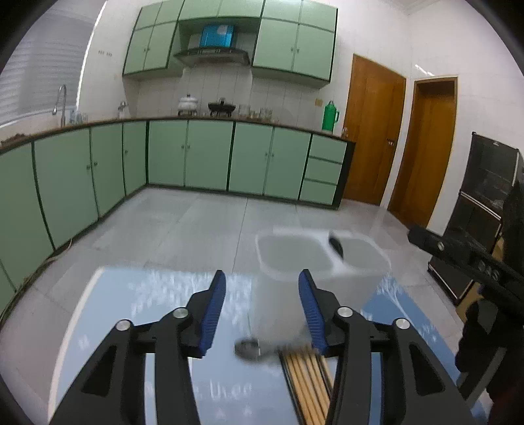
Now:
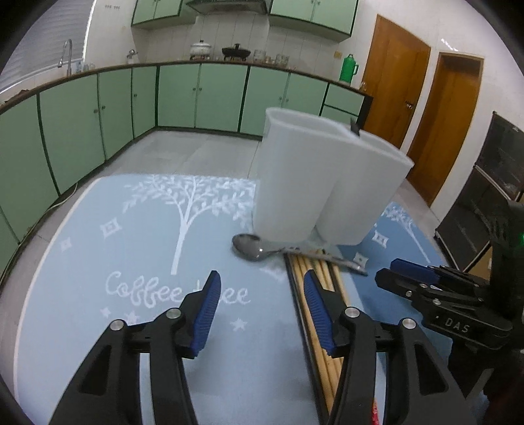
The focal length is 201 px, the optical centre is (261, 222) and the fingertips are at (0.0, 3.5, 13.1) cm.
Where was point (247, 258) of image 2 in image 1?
[247, 358]
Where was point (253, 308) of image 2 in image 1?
[256, 399]
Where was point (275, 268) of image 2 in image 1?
[271, 364]
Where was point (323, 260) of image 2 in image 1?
[312, 354]
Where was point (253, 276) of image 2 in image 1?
[254, 373]
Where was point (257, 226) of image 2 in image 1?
[254, 329]
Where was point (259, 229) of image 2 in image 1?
[256, 331]
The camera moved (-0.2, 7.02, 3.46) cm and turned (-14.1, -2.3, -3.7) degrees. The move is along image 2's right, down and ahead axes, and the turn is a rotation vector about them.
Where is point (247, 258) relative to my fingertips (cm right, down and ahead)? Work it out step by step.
In image 1: (247, 358)
Lens distortion: too large to triangulate
Estimated depth ≈ 18.7 cm
Right of the camera = (x − centre x) × depth / focal length = (247 − 261) × 18.7 / 201 = -1.3 cm
Down from the camera = (y − centre y) × depth / focal length = (258 − 222) × 18.7 / 201 = 3.3 cm
From the fingertips = (right, down, depth) − fingertips = (-1.3, 3.3, 18.7) − (0.0, 3.5, 13.1) = (-1.3, -0.2, 5.6) cm
Between the fingers? no
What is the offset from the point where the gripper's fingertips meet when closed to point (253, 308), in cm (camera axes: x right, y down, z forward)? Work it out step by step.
In image 1: (256, 399)
Lens distortion: too large to triangulate
Estimated depth ≈ 15.1 cm
Right of the camera ≈ -0.7 cm
Down from the camera ≈ 6.9 cm
From the fingertips = (right, down, depth) − fingertips = (-0.7, 6.9, 15.1) − (0.0, 3.5, 13.1) = (-0.7, 3.4, 2.0) cm
Between the fingers? no
